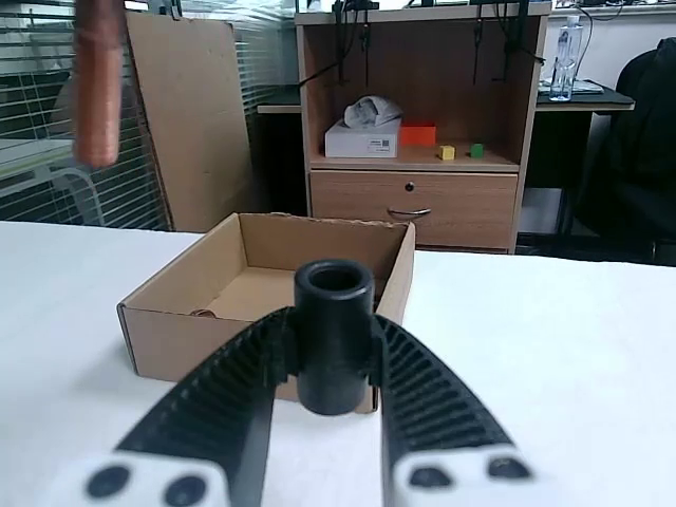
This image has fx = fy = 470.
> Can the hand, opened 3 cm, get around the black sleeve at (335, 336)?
yes
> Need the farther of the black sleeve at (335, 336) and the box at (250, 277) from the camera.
the box
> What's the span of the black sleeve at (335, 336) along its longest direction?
4.1 cm
